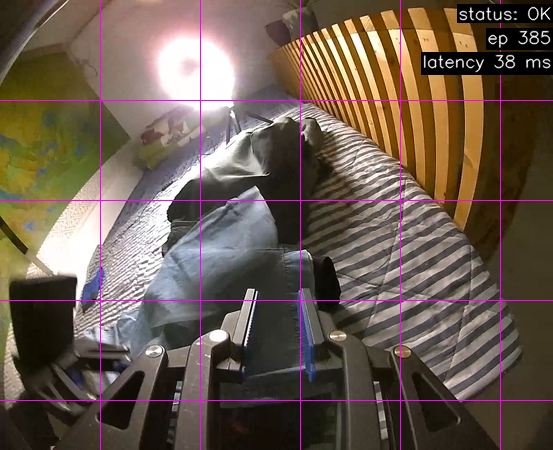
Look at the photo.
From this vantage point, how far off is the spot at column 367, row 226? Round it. It's about 25 centimetres away.
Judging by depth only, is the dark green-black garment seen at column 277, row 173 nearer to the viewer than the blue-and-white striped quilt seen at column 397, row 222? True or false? false
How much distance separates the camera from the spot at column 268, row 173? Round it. Somewhere near 29 centimetres.
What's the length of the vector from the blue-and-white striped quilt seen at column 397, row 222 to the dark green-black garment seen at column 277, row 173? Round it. 17 centimetres or so.
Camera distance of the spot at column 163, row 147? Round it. Close to 134 centimetres.
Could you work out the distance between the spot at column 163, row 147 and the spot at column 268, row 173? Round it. Approximately 146 centimetres.
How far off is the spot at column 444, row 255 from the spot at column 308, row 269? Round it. Around 15 centimetres, point to point.
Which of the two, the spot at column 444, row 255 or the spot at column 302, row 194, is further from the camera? The spot at column 302, row 194 is farther.
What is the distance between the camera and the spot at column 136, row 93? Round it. Depth: 120 centimetres.
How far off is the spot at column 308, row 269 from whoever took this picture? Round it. The camera is 19 centimetres from the spot at column 308, row 269.
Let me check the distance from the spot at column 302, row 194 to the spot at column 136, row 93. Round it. Just about 189 centimetres.
